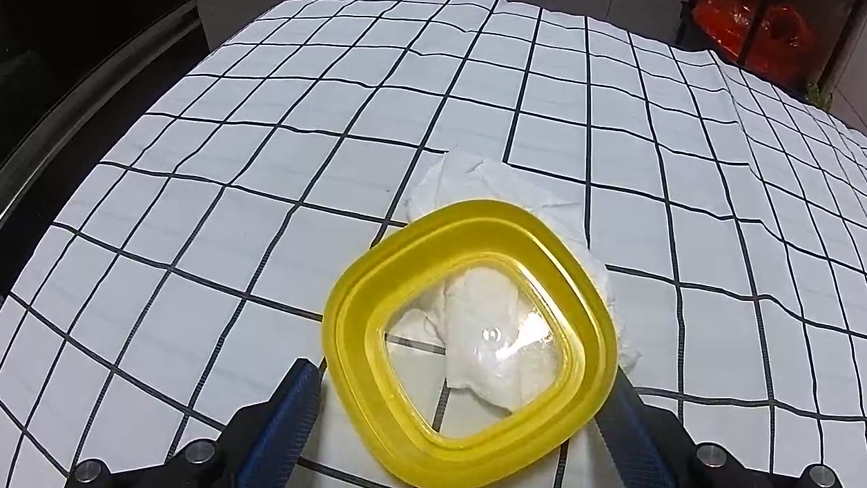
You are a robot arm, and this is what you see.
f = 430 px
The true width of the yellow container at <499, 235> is 3.0 in.
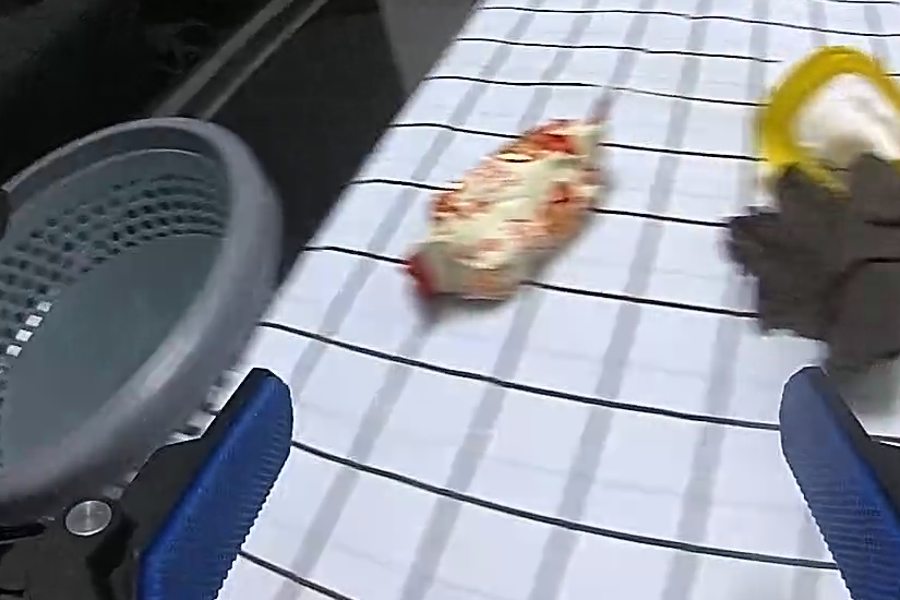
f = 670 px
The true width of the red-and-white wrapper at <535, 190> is 1.9 in.
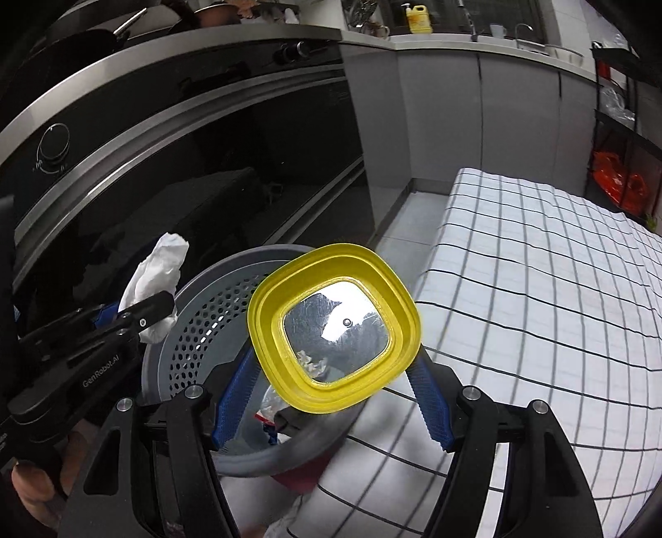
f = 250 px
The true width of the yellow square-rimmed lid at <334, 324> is 2.9 in.
